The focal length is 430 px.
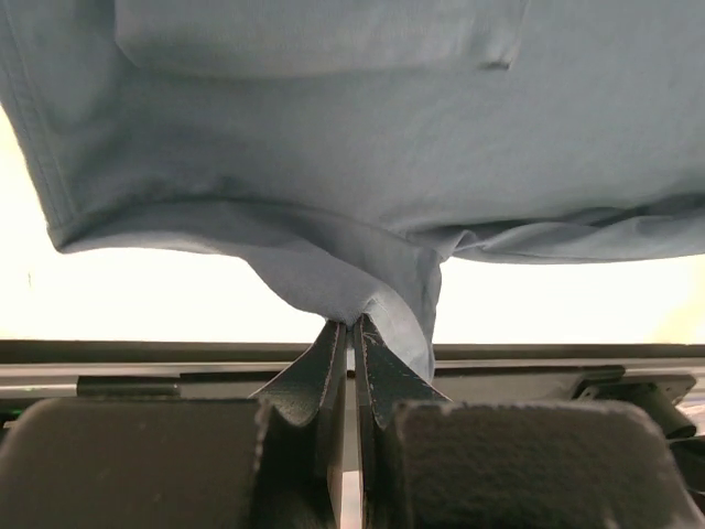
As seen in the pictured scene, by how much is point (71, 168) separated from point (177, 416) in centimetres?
21.7

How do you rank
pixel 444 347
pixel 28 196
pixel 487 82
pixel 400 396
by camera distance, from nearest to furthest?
pixel 400 396
pixel 28 196
pixel 487 82
pixel 444 347

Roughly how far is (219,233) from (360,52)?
0.116 meters

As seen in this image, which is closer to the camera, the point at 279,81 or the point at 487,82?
the point at 279,81

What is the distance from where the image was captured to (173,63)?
19.8 cm

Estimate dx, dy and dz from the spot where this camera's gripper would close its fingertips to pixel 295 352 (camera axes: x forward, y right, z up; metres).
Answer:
(0.175, -0.037, -0.043)

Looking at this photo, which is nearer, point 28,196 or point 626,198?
point 28,196

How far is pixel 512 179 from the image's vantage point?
0.923 ft

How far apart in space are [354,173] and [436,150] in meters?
0.052

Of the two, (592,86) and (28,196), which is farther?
(592,86)

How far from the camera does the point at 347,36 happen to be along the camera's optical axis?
0.205 meters

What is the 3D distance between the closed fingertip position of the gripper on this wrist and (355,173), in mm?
125

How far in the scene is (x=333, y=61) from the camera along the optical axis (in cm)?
21.3

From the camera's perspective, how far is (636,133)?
285 millimetres

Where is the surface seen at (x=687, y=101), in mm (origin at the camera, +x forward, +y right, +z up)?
(279, 223, 111)

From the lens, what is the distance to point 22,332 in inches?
10.14

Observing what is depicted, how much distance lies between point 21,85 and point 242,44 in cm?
9.5

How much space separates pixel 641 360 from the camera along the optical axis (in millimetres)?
465

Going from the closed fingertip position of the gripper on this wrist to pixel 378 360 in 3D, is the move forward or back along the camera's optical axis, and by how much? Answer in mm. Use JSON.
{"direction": "back", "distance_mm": 50}

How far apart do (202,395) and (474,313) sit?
220 mm

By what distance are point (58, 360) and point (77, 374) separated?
0.051ft

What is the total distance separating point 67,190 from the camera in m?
0.210

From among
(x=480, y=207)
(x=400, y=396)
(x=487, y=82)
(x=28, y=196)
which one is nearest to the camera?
(x=400, y=396)

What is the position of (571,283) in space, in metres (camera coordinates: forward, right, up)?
(0.358, 0.186, -0.010)

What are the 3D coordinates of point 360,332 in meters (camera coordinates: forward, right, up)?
(0.122, 0.004, -0.017)

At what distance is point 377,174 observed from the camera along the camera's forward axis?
0.255 metres

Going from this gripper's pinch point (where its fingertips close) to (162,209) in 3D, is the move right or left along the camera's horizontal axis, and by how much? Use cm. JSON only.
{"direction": "left", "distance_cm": 9.4}
